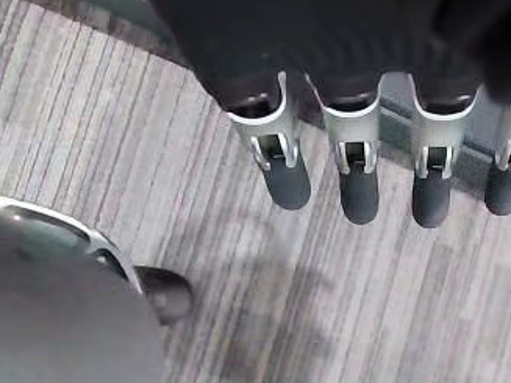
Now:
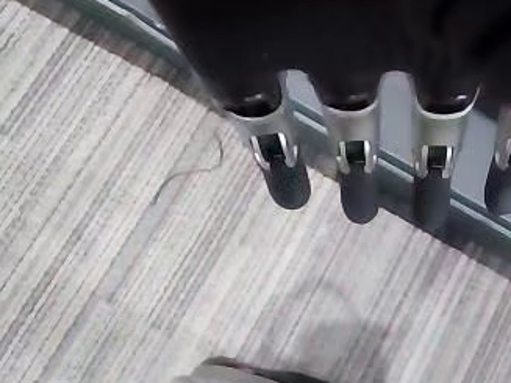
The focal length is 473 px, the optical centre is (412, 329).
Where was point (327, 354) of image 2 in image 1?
[146, 234]
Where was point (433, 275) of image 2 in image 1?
hidden
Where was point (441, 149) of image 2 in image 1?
on the gripper
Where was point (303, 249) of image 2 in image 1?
[89, 119]
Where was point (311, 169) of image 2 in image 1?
[75, 21]
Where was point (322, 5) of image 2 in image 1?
on the gripper
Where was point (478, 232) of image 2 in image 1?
hidden
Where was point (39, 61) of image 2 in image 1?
out of view
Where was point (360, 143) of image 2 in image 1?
on the gripper
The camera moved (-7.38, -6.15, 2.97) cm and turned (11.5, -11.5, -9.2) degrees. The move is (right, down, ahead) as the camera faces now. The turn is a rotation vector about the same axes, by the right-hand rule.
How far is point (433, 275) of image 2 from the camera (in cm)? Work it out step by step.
In image 1: hidden, so can't triangulate
Depth by eye ≈ 61.8 cm
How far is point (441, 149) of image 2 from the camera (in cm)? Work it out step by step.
In image 1: it moves with the camera, so can't triangulate
Depth by eye ≈ 14.7 cm
